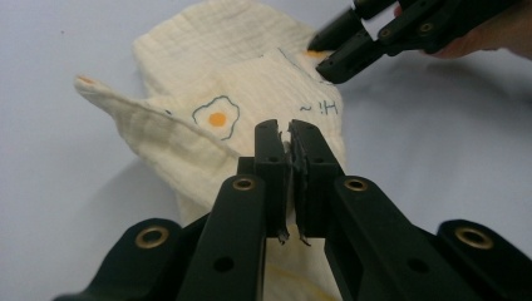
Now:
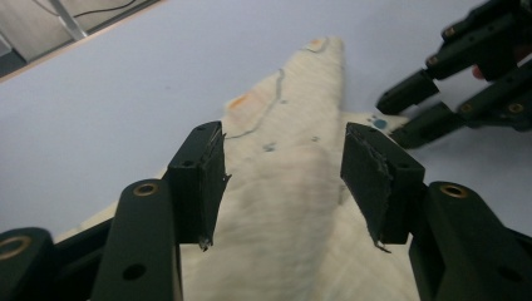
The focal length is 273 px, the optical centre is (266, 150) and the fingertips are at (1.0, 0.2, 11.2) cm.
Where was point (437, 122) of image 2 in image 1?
[360, 50]
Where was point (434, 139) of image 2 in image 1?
[358, 70]
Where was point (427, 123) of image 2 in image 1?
[351, 52]
